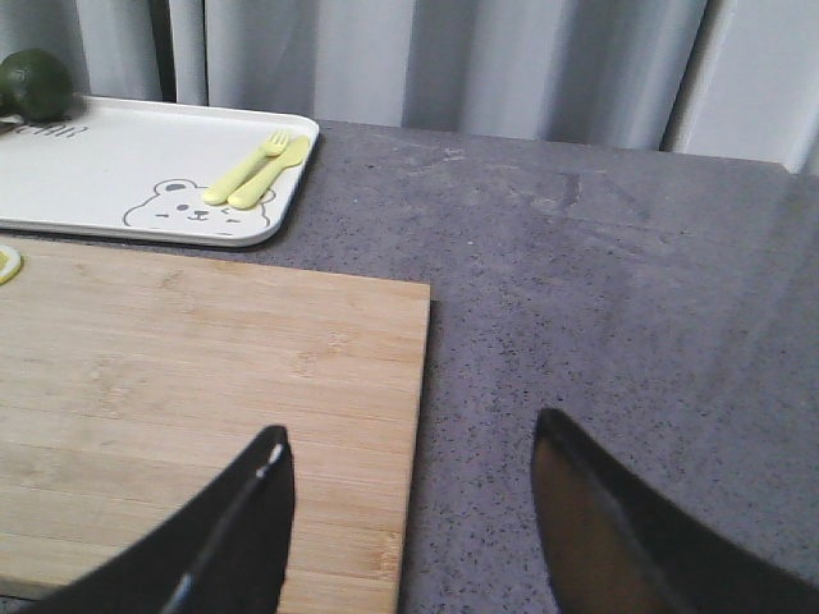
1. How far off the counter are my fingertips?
17.1cm
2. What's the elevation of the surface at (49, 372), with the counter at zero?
1.5cm
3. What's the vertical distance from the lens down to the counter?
26.4cm
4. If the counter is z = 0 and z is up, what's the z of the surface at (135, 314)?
1.6cm
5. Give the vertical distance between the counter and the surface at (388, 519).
1.5cm
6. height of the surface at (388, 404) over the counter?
1.6cm
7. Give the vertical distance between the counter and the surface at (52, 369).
1.5cm
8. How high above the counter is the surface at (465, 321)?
0.0cm
